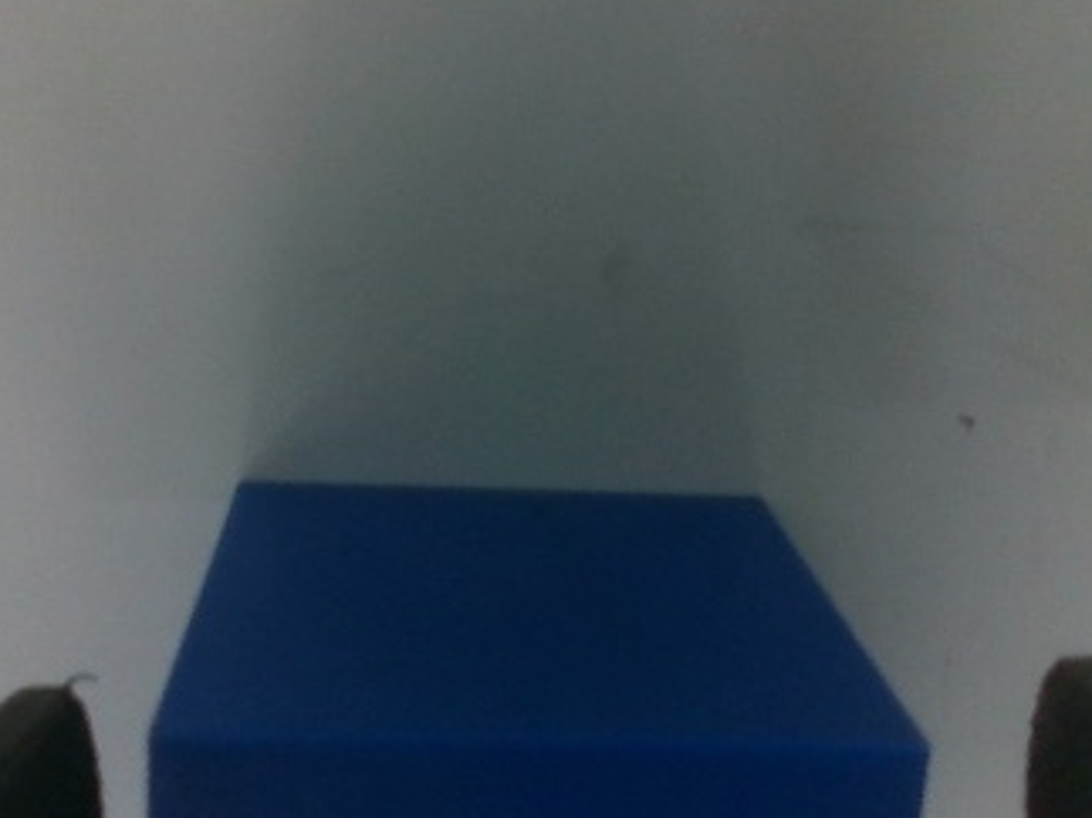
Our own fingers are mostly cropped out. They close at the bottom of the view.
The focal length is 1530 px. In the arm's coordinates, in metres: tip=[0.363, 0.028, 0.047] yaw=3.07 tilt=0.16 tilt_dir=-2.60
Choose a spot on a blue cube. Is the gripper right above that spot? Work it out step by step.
Blue cube: pixel (529, 755)
Where the gripper would land: (560, 798)
Gap right in the image ≈ -0.004 m
Gap up in the image ≈ 0.010 m
Image right, in the arm's axes = (cos(yaw), sin(yaw)) = (cos(3.07), sin(3.07)) = (-0.997, 0.072)
Image up, in the arm's axes = (-sin(yaw), cos(yaw)) = (-0.072, -0.997)
Move = gap right × image right + gap up × image up = -0.004 × (-0.997, 0.072) + 0.010 × (-0.072, -0.997) = (0.003, -0.010) m
New position = tip + move = (0.363, 0.028) + (0.003, -0.010) = (0.366, 0.018) m
Length of the move = √(0.003² + (-0.010)²) = 0.010 m
Lined up (within 0.02 m)? 0.010 < 0.02, so yes
